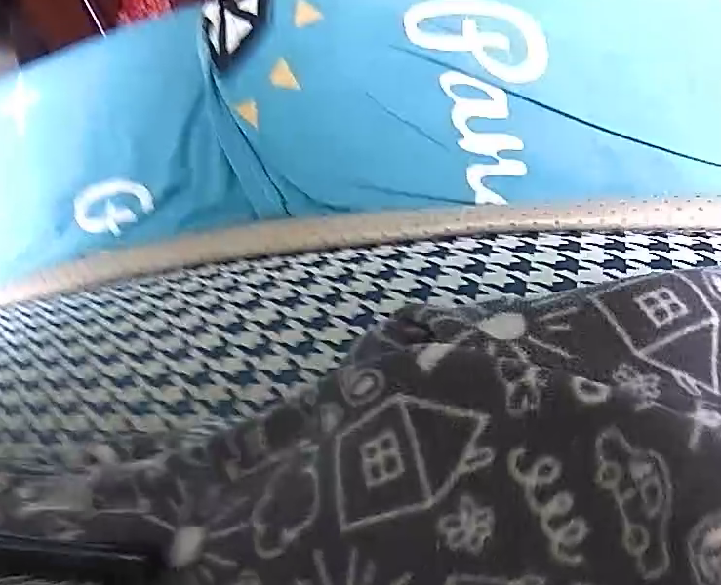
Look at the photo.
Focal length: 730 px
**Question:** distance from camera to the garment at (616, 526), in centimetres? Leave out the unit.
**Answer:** 17.0

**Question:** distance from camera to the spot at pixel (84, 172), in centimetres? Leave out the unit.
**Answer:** 52.9

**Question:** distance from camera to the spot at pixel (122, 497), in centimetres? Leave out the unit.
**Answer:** 26.3

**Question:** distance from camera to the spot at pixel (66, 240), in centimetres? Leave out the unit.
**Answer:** 55.0

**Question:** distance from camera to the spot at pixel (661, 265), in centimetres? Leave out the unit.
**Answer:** 34.7

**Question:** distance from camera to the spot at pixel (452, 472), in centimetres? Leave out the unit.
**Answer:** 19.3

